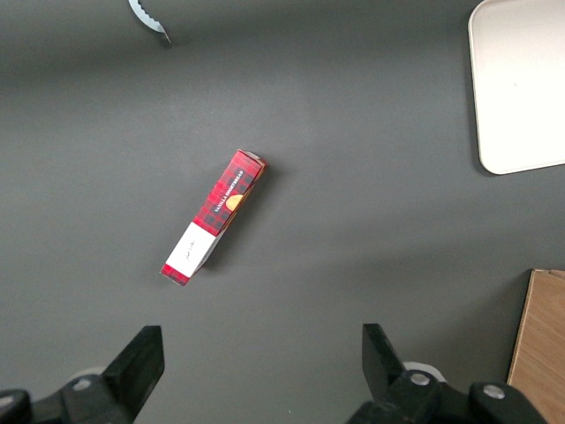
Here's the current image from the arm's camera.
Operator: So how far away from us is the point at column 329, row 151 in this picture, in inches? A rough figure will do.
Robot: Approximately 21 inches.
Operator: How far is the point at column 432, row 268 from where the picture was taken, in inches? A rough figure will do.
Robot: 22 inches from the camera.
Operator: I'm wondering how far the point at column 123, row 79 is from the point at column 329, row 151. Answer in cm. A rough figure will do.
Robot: 34 centimetres
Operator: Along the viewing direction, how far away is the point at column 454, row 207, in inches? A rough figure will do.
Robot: 22 inches from the camera.
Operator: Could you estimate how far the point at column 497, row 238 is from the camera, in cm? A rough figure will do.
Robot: 56 centimetres.
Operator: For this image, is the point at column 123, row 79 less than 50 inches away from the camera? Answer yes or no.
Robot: Yes.
